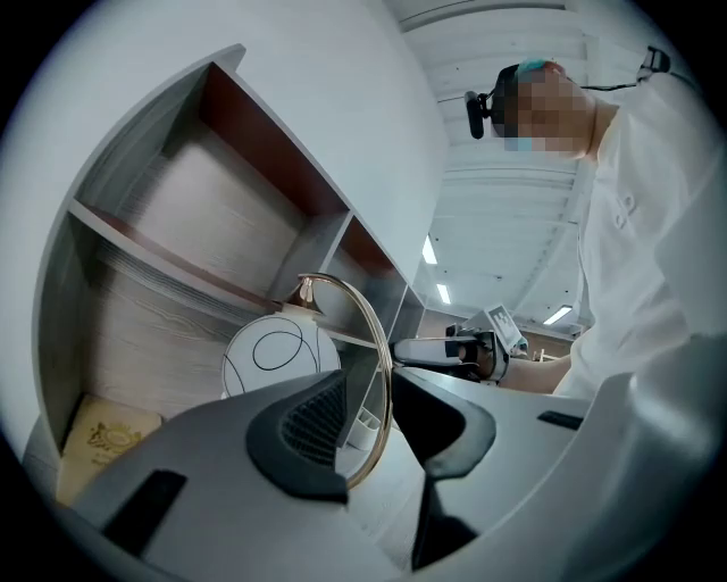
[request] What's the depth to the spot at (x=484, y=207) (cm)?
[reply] 183 centimeters.
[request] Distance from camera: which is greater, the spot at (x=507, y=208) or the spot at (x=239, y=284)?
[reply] The spot at (x=507, y=208).
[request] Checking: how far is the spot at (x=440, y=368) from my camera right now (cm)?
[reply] 19 centimeters.
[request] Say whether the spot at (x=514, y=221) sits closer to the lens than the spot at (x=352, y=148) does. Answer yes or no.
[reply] No.
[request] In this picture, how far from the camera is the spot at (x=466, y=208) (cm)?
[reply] 199 centimeters.
